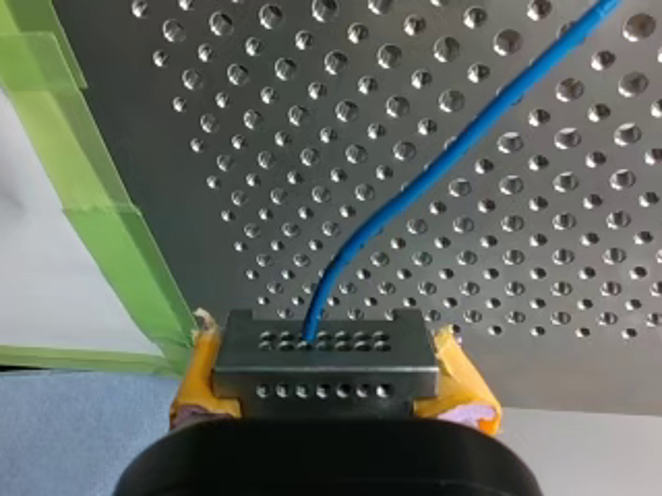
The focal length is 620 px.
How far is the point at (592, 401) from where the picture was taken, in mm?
I'd say 349 mm.

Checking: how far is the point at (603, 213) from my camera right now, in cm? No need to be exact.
Its depth is about 26 cm.

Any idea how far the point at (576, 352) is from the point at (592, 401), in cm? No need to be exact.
5 cm or so.

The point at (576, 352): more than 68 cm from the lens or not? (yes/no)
no

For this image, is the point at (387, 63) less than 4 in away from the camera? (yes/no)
no

